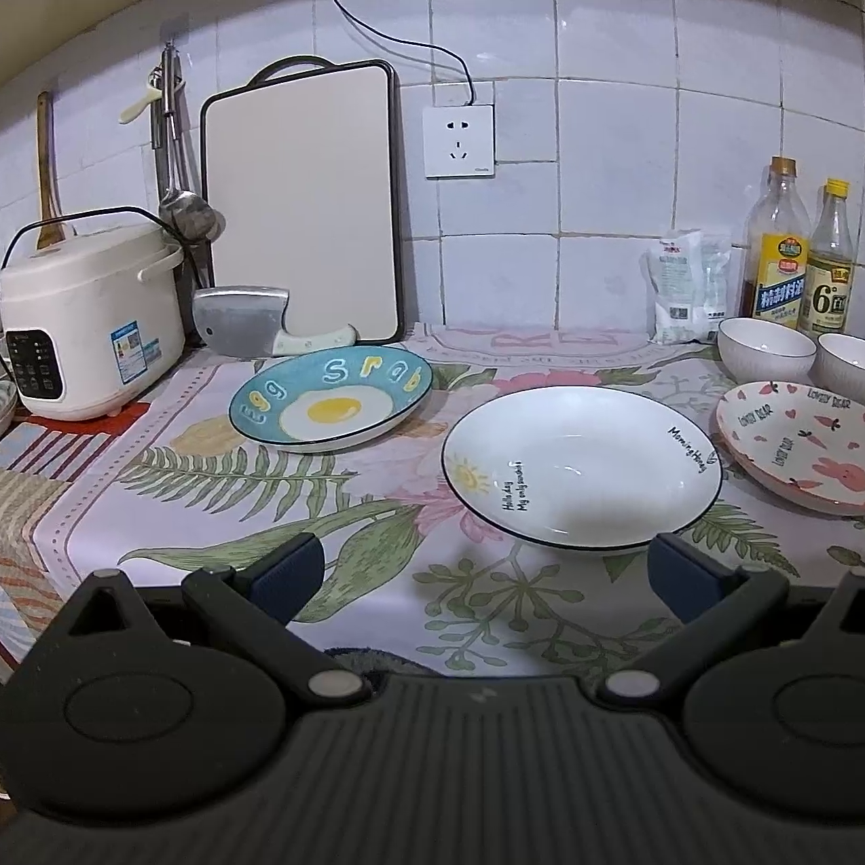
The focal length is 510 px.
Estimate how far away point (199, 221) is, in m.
0.56
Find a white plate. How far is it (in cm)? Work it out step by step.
Pixel: (580, 469)
Edges: (439, 460), (722, 478)
Span in pixels = √((722 - 439)² + (478 - 460)²) = 284 px
Physical span ≈ 19.9 cm
Depth = focal length × physical span / span in pixels = 510 × 19.9 / 284 = 35.7 cm
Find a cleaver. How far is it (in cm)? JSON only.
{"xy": [251, 330], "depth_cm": 62.3}
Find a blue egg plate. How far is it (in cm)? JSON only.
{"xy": [333, 408], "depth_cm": 48.4}
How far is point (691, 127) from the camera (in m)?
0.52
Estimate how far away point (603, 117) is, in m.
0.53
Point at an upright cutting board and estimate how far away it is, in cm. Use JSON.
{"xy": [302, 204], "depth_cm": 57.1}
